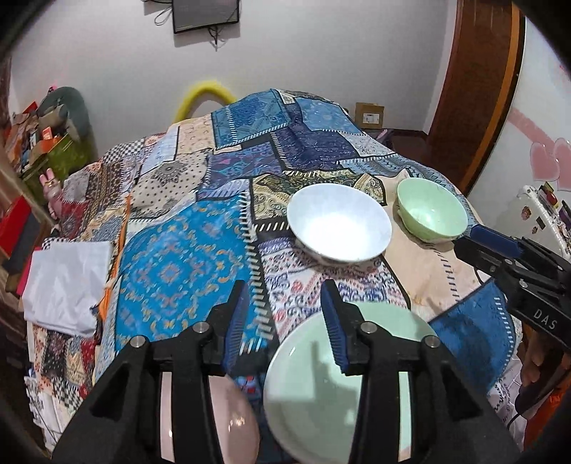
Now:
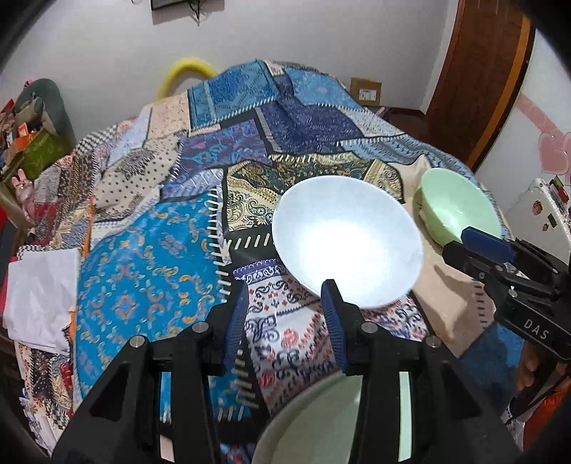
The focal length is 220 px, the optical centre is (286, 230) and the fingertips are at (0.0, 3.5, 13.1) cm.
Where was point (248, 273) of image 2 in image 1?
[268, 246]
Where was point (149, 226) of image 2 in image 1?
[193, 216]
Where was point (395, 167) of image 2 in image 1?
[379, 178]
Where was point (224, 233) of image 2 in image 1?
[252, 220]
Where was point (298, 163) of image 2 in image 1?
[305, 177]
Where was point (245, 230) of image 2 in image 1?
[267, 219]
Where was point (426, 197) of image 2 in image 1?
[402, 200]
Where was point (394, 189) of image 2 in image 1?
[377, 194]
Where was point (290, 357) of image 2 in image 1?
[297, 299]
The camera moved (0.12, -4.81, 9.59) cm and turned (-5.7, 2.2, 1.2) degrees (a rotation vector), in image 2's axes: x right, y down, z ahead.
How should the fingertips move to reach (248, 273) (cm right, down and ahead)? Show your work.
Match in image 1: (268, 246)
Lens distortion: small
Corrected for the turn = (268, 246) rotated by (5.7, -2.2, -1.2) degrees = (260, 225)
Disparity in y = 225 − 273 = -48 px
Pixels from centre = 225 − 230 = -5 px
Depth = (focal length × move down − pixels from centre × move ahead) ÷ disparity = (220 × (-4.81) − (-5) × 9.59) ÷ (-48) = (-1058.2 − (-47.95)) ÷ (-48) = -1010.25 ÷ (-48) = 21.0 cm
Right of the camera = (x − centre x) × depth ÷ focal length = (248 − 286) × 21.0 ÷ 220 = -3.6 cm
Down from the camera = (y − centre y) × depth ÷ focal length = (273 − 230) × 21.0 ÷ 220 = 4.1 cm
From the fingertips = (right, down, depth) − fingertips = (-3.6, 4.1, 21.0) − (0.0, 3.5, 13.1) = (-3.6, 0.6, 7.9) cm
Between the fingers? no
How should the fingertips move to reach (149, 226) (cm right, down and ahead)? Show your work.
Match in image 1: (193, 216)
Lens distortion: too large to triangulate
Estimated depth ≈ 23.6 cm
Right of the camera ≈ -17.1 cm
Down from the camera ≈ -0.6 cm
From the fingertips = (right, down, depth) − fingertips = (-17.1, -0.6, 23.6) − (0.0, 3.5, 13.1) = (-17.1, -4.1, 10.5) cm
Between the fingers? no
